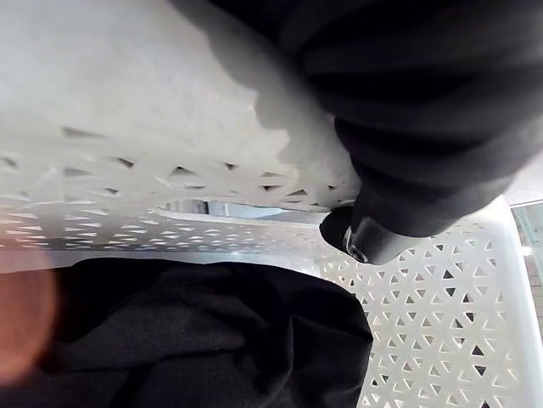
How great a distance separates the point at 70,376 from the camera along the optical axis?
0.092 meters

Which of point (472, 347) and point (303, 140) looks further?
point (472, 347)

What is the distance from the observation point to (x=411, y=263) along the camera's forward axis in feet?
0.621

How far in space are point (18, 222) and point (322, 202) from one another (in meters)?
0.106

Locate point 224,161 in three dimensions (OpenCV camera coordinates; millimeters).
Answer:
(-13, -12, 62)

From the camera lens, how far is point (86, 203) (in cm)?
7.5

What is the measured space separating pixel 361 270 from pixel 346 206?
0.478ft

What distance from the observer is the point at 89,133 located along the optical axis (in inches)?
1.82

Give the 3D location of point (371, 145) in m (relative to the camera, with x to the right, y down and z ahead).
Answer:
(0.020, -0.014, 0.055)

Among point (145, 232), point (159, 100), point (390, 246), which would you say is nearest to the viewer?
point (159, 100)

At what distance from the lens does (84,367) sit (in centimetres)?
9.5

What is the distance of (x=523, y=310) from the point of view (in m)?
0.139

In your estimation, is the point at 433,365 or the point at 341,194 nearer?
the point at 341,194

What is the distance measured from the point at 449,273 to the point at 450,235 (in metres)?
0.025

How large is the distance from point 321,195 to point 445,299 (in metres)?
0.136

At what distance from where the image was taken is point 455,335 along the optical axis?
6.28 inches

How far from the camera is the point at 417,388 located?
0.563ft
